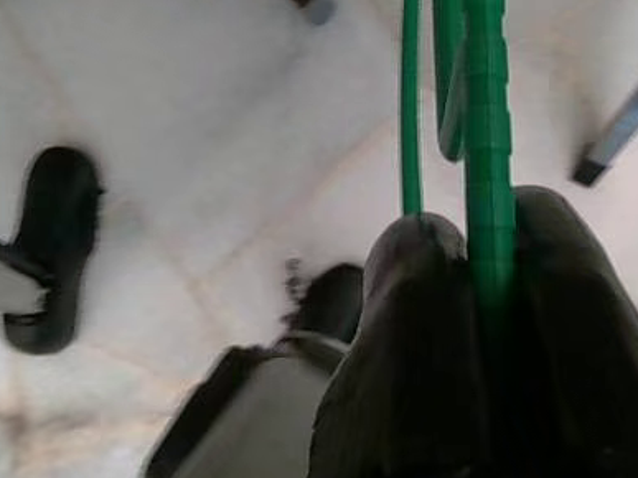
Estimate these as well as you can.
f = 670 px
Question: Between the point at (337, 170) and the point at (351, 187), what's the distance? Answer in mm.
Answer: 20 millimeters

Question: Depth reading at the point at (351, 187)?
[1] 597 millimeters [2] 388 millimeters
Answer: 1

Question: Tell me how far into the scene the point at (58, 159) sits, measured from the camera.
[1] 612 millimeters [2] 1387 millimeters [3] 921 millimeters [4] 407 millimeters
Answer: 1

Question: Depth estimate for the point at (246, 335), please.
[1] 622 millimeters [2] 292 millimeters
Answer: 1

Question: If I'm looking through this camera, how far away is the point at (104, 86)?
[1] 610 millimeters [2] 1303 millimeters
Answer: 1

Question: Can you tell how far the point at (337, 170) is from the camera?
[1] 597 millimeters [2] 1231 millimeters
Answer: 1

Question: Depth estimate for the point at (208, 76), please.
[1] 4187 millimeters [2] 599 millimeters [3] 1145 millimeters [4] 2189 millimeters
Answer: 2

